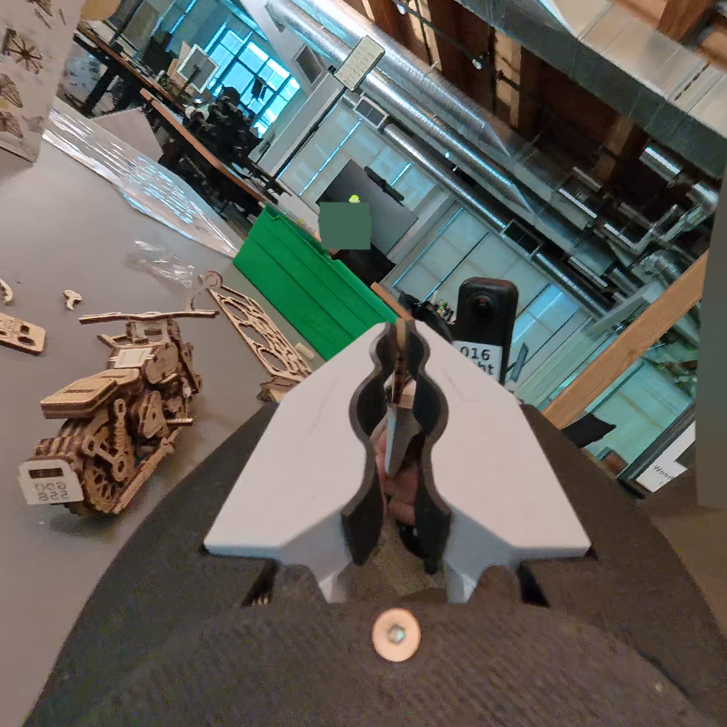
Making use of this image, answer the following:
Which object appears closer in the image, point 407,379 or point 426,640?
point 426,640

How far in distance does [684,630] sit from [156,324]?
228mm

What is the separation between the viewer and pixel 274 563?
0.06 metres

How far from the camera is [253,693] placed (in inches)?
1.83

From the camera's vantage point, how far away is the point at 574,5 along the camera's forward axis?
2205mm

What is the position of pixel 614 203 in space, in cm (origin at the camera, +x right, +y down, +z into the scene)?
(262.2, -164.8, 386.0)

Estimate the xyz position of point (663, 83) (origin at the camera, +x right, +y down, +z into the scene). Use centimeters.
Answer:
(166.7, -154.3, 203.5)

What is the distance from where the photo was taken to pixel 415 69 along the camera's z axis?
4859mm

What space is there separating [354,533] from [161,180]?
2.674ft

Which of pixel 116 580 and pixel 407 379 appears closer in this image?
pixel 116 580

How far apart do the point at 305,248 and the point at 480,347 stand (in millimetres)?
350

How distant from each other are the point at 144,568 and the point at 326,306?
505mm

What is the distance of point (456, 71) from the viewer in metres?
4.92

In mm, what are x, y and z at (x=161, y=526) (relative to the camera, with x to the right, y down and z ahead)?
(-33, 28, 71)

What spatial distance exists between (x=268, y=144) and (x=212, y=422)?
5.69 m

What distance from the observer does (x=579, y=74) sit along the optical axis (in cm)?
240.6

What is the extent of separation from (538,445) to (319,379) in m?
0.06

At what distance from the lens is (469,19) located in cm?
405.0

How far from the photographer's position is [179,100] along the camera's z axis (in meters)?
4.06

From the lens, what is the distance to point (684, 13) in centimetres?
210.7

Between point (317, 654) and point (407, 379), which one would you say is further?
point (407, 379)
